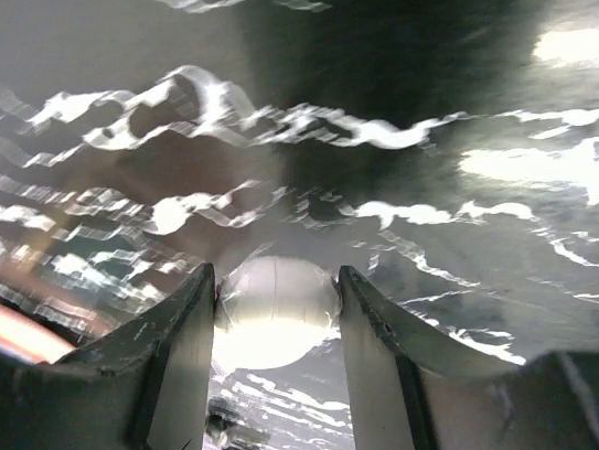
(1) How much more depth does point column 403, row 223 have than point column 459, row 163? Give it in cm.
Solution: 2.8 cm
(2) Which is further into the scene, point column 34, row 267 or point column 266, row 115?
Solution: point column 34, row 267
(3) depth of point column 110, row 34
Give it in cm.
Solution: 12.8 cm
